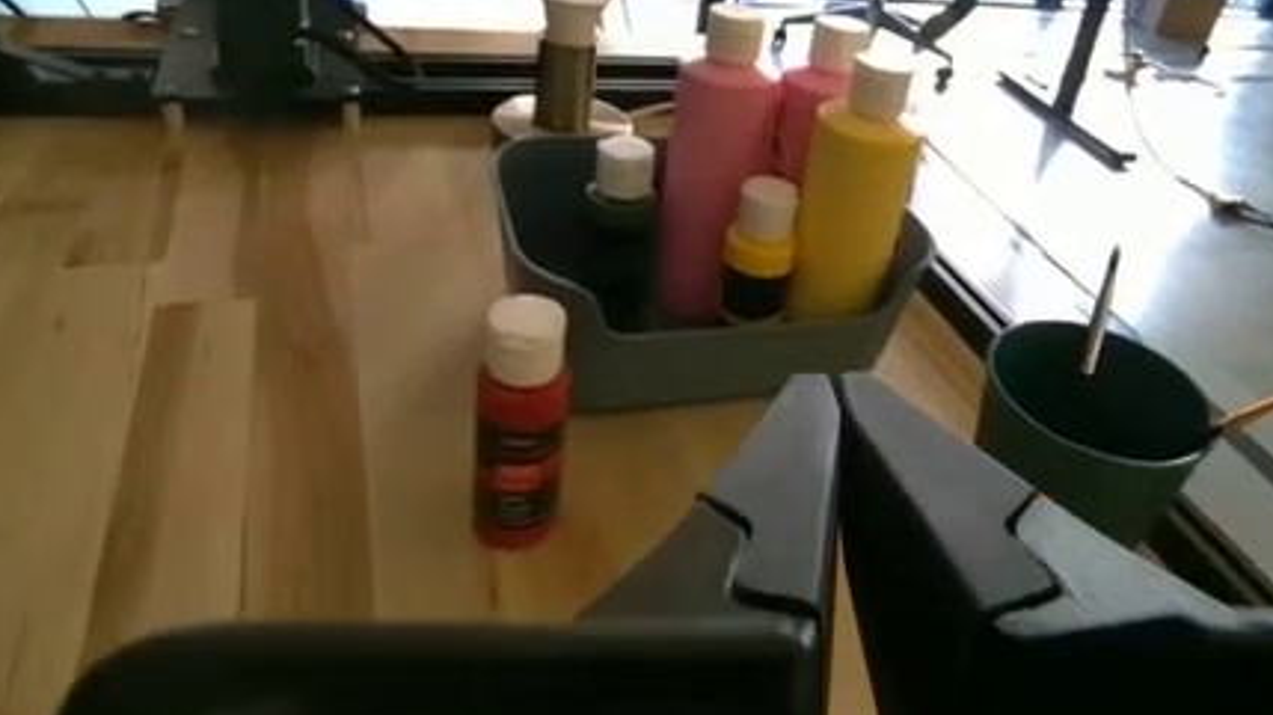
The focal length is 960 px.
depth of the grey bin
A) 11.3 in
B) 17.1 in
C) 25.8 in
B
Determine the physical width of the bottle at pixel (862,173).
A) 6.5 in
B) 12.2 in
C) 1.8 in
D) 3.5 in
C
How long is the bottle at pixel (862,173) in reality?
A) 4.9 in
B) 7.4 in
A
